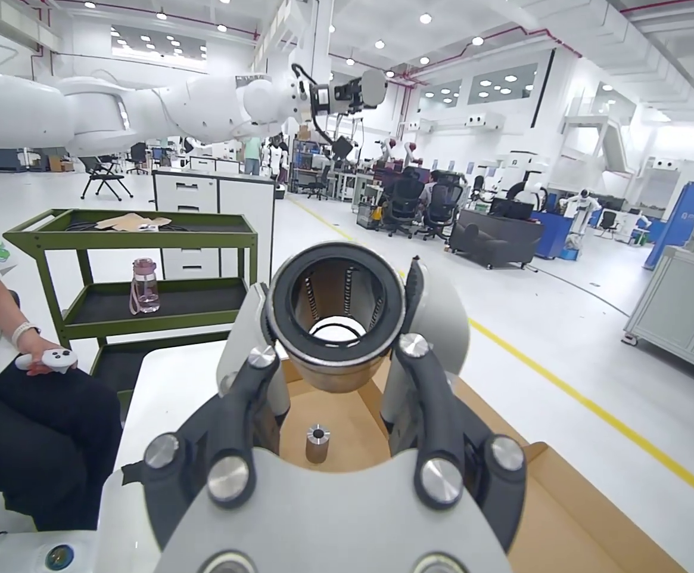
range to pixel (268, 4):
4672 mm
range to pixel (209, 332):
1376 mm
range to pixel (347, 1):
4172 mm
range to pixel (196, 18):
5347 mm
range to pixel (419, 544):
49 mm
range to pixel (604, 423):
1271 mm
